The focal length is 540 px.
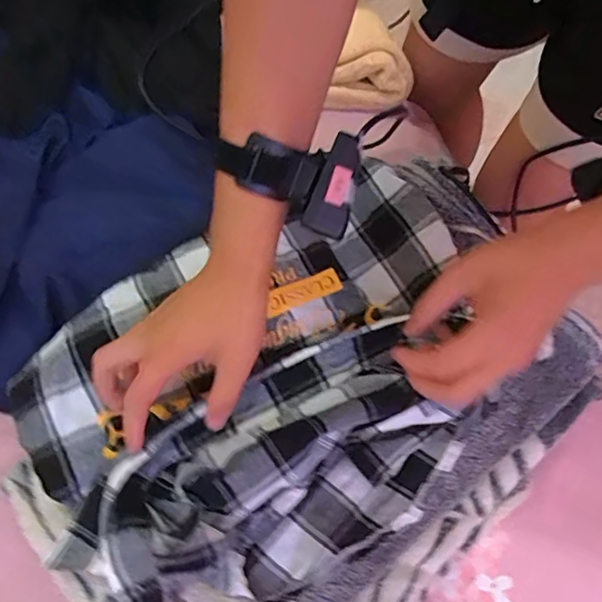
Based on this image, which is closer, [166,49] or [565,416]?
[565,416]

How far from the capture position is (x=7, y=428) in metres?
0.516

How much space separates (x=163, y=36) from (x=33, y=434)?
477 mm

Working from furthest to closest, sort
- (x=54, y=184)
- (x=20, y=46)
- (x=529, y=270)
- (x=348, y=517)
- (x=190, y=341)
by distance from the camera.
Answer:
(x=20, y=46) → (x=54, y=184) → (x=348, y=517) → (x=190, y=341) → (x=529, y=270)

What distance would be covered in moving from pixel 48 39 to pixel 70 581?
0.576m

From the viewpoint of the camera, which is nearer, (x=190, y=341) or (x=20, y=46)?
(x=190, y=341)

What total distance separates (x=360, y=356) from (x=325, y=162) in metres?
0.176

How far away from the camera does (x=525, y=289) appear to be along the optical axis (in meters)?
0.340

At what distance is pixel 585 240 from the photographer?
1.083ft

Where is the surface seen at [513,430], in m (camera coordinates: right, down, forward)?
(0.184, 0.112, 0.455)

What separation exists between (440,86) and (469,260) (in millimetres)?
448

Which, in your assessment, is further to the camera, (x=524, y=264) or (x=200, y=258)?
(x=200, y=258)

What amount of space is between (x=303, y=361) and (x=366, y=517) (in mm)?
139

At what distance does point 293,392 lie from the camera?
1.459ft

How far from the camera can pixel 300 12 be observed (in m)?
0.334

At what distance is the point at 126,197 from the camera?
0.574 metres

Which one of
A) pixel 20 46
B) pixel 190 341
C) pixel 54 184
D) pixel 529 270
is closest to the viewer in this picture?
pixel 529 270

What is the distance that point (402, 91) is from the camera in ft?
2.238

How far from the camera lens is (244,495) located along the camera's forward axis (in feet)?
1.288

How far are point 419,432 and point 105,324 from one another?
28.6cm

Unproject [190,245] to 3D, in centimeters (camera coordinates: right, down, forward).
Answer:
(-10.2, -5.0, 50.6)

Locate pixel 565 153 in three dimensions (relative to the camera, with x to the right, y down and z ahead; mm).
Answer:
(264, -146, 533)

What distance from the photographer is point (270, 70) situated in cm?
34.4
